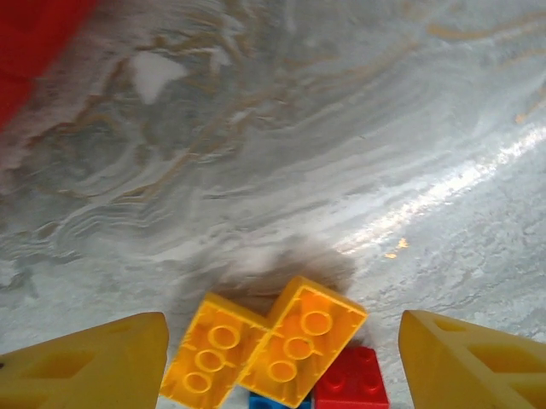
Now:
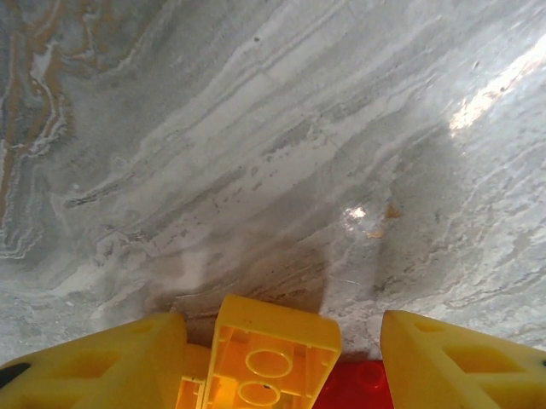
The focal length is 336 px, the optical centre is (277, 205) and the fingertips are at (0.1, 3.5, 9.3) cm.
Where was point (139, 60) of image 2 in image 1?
[296, 130]
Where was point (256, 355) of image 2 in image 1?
[309, 316]
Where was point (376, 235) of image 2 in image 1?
[390, 256]
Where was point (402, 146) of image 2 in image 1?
[417, 208]
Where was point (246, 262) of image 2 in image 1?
[306, 259]
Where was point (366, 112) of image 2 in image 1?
[405, 186]
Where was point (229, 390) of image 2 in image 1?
[275, 345]
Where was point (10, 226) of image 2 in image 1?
[152, 202]
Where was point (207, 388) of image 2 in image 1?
[268, 337]
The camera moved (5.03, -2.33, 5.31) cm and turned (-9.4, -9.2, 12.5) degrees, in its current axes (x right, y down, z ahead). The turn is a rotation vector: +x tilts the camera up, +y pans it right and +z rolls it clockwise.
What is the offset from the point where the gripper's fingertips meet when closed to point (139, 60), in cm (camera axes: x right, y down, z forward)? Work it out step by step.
Match in image 1: (296, 130)
Lens distortion: small
Corrected for the turn = (296, 130) rotated by (9.4, 9.2, -12.5) degrees = (329, 59)
Shift in x = 329 − 139 = 190 px
Pixels from centre = 329 − 277 = 52 px
Depth = (focal length × move right − pixels from centre × move ahead) ÷ shift = (336 × 5.03 − 52 × 5.31) ÷ 190 = (1690.08 − 276.12) ÷ 190 = 1413.96 ÷ 190 = 7.4 cm
Right of the camera = (x − centre x) × depth ÷ focal length = (139 − 277) × 7.4 ÷ 336 = -3.0 cm
Down from the camera = (y − centre y) × depth ÷ focal length = (60 − 205) × 7.4 ÷ 336 = -3.2 cm
Offset = (right, down, depth) − fingertips = (-3.0, -3.2, 7.4) − (0.1, 3.5, 9.3) = (-3.1, -6.7, -1.9) cm
Between the fingers? no
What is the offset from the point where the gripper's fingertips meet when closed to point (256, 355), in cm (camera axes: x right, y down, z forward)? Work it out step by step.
Match in image 1: (309, 316)
Lens distortion: small
Corrected for the turn = (309, 316) rotated by (9.4, 9.2, -12.5) degrees = (380, 245)
Shift in x = 380 − 256 = 124 px
Pixels from centre = 380 − 277 = 103 px
Depth = (focal length × move right − pixels from centre × move ahead) ÷ shift = (336 × 5.03 − 103 × 5.31) ÷ 124 = (1690.08 − 546.93) ÷ 124 = 1143.15 ÷ 124 = 9.2 cm
Right of the camera = (x − centre x) × depth ÷ focal length = (256 − 277) × 9.2 ÷ 336 = -0.6 cm
Down from the camera = (y − centre y) × depth ÷ focal length = (355 − 205) × 9.2 ÷ 336 = 4.1 cm
Offset = (right, down, depth) − fingertips = (-0.6, 4.1, 9.2) − (0.1, 3.5, 9.3) = (-0.7, 0.6, -0.1) cm
Between the fingers? yes
